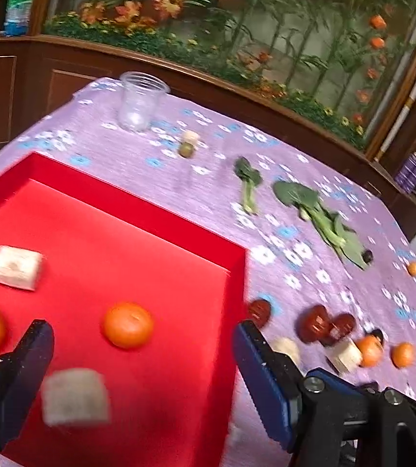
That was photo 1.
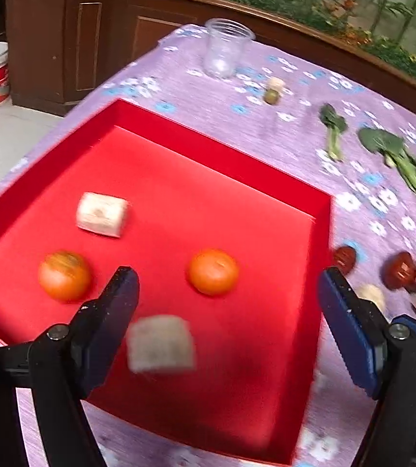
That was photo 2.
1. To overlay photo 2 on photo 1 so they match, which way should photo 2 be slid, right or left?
Left
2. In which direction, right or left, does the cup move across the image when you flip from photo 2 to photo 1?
Left
